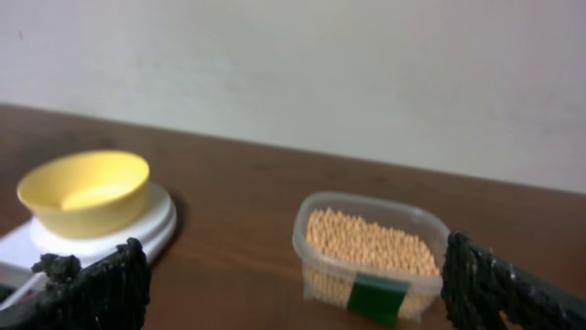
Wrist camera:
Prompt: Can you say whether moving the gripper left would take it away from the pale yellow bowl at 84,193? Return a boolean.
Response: false

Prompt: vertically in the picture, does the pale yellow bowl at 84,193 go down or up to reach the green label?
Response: down

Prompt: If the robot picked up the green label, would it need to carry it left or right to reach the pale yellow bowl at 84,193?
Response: left

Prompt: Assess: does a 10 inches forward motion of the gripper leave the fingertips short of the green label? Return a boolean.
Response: false

